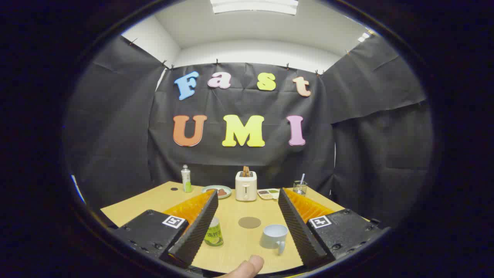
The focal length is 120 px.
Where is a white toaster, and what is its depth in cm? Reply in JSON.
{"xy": [246, 182], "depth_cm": 66.0}
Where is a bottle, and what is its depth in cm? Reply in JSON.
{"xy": [186, 172], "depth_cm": 70.0}
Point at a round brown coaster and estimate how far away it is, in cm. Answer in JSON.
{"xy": [247, 222], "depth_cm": 41.3}
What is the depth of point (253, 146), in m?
1.003
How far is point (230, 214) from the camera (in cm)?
48.3
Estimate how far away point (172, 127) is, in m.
0.952
